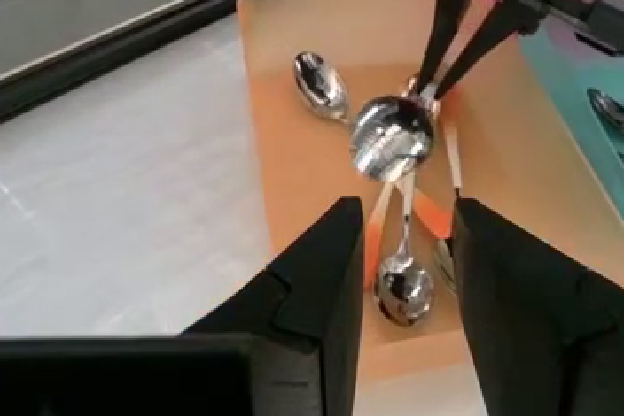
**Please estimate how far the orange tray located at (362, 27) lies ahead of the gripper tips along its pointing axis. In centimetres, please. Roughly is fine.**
The orange tray located at (362, 27): 32 cm.

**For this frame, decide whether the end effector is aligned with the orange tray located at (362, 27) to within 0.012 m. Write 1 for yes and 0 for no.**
0

